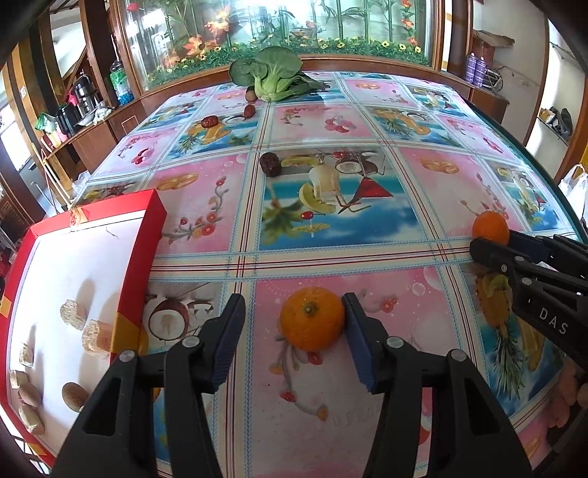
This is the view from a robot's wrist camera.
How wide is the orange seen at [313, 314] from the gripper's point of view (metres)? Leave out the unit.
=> 0.031
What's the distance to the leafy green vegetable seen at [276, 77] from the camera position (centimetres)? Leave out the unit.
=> 30.0
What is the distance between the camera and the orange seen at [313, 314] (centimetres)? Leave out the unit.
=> 9.7
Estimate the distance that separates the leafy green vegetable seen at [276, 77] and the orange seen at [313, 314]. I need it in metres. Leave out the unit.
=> 0.368
